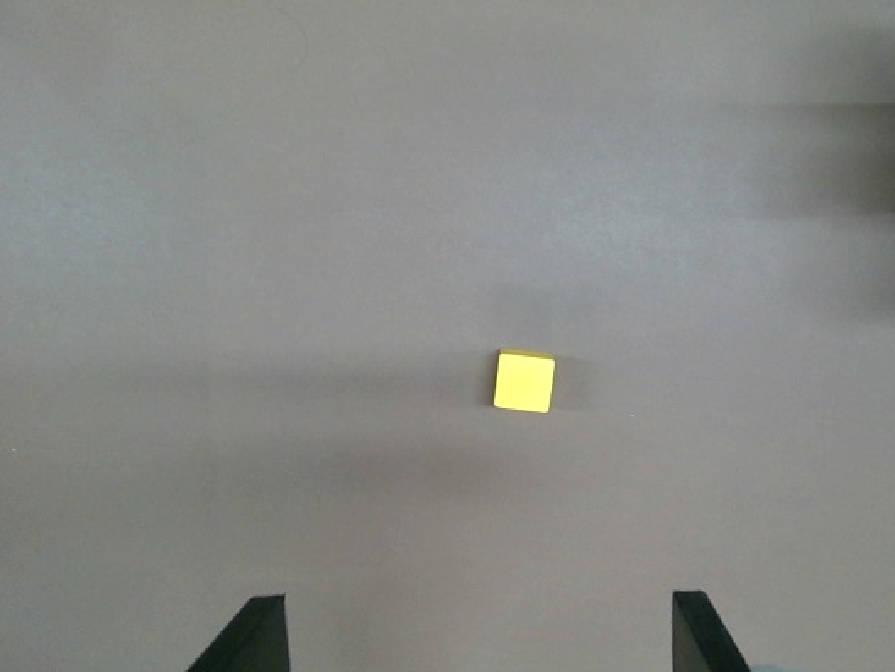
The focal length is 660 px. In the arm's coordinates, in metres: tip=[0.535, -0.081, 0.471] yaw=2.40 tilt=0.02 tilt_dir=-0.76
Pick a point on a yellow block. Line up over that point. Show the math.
Yellow block: pixel (525, 373)
Going straight down, the gripper lands at: (517, 378)
Error right in the image ≈ 0.007 m
Error up in the image ≈ 0.005 m
Image right, in the arm's axes = (cos(yaw), sin(yaw)) = (cos(2.40), sin(2.40)) = (-0.737, 0.675)
Image up, in the arm's axes = (-sin(yaw), cos(yaw)) = (-0.675, -0.737)
Move = error right · image right + error up · image up = 0.007 · (-0.737, 0.675) + 0.005 · (-0.675, -0.737) = (-0.009, 0.001) m
Target = tip + move = (0.535, -0.081) + (-0.009, 0.001) = (0.526, -0.080) m
Distance to move = √((-0.009)² + 0.001²) = 0.009 m
Lined up before moving (within 0.02 m)? 0.009 < 0.02, so yes
